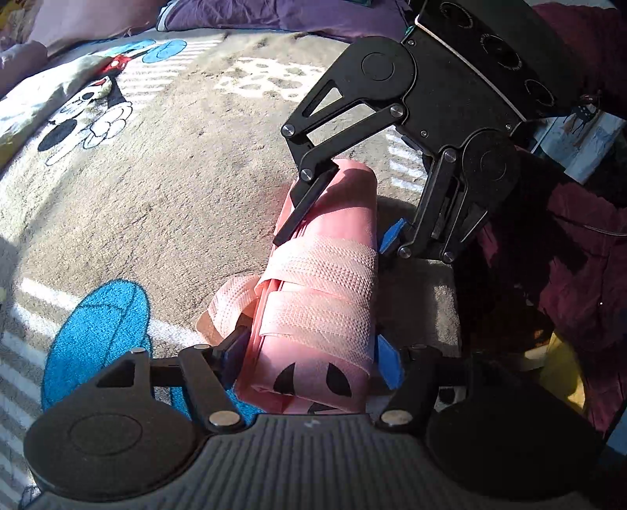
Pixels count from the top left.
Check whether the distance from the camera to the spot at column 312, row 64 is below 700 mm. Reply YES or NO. YES
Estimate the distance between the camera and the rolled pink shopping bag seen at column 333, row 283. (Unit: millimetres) 141 mm
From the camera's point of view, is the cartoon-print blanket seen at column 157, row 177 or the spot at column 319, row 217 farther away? the cartoon-print blanket seen at column 157, row 177
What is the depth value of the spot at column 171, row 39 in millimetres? 426 mm
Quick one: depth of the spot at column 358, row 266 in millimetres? 151 mm
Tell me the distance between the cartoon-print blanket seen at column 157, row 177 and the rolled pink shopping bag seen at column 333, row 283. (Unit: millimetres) 175 mm
